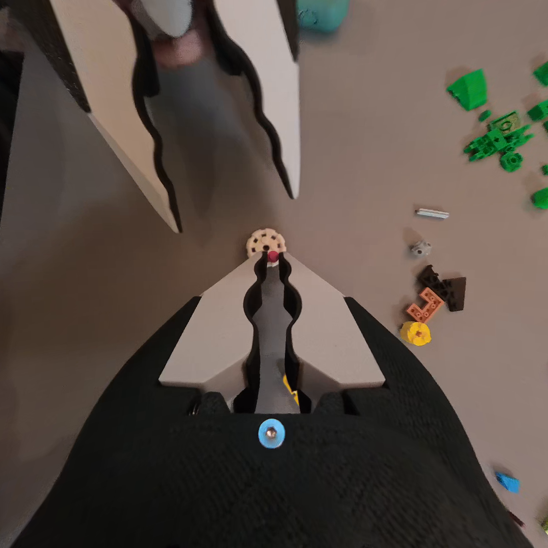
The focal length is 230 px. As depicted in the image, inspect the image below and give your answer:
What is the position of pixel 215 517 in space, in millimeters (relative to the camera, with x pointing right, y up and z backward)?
(-10, -42, -40)

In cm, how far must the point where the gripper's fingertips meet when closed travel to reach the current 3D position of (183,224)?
7.3

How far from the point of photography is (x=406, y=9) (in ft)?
0.64

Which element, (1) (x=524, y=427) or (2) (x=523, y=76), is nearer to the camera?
(1) (x=524, y=427)

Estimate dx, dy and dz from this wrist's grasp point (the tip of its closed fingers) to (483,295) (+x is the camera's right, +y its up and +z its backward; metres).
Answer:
(0.158, -0.030, -0.020)

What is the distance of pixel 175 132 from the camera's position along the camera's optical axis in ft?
0.59

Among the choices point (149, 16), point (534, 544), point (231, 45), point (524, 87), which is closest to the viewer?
point (231, 45)

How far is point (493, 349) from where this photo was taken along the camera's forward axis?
169 mm

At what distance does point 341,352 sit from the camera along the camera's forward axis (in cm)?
7.2

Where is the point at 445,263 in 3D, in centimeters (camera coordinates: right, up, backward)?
(13.0, 0.8, -17.5)

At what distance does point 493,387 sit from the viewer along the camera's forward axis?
16.6 cm

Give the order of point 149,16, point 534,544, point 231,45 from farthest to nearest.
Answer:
1. point 534,544
2. point 149,16
3. point 231,45

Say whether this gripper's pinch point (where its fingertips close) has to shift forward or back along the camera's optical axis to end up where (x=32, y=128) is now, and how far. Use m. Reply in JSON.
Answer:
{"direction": "forward", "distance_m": 0.021}

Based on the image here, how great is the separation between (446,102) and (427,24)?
0.236ft

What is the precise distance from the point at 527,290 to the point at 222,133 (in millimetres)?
263

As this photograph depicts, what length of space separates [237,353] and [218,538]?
3.9 centimetres

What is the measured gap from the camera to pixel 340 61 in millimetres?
190

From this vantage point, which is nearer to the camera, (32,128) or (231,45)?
(231,45)

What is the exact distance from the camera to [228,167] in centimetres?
17.7

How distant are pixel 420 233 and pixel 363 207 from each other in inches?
1.91

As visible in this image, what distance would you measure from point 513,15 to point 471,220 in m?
0.19

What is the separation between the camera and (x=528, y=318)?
0.564 feet

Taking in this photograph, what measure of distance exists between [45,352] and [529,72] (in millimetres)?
436

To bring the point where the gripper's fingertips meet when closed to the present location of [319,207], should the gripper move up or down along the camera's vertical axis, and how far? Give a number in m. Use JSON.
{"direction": "up", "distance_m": 0.038}

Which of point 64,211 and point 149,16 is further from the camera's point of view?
point 64,211

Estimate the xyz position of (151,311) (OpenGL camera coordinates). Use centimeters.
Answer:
(-8.7, -2.7, -16.4)

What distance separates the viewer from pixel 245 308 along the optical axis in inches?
3.61
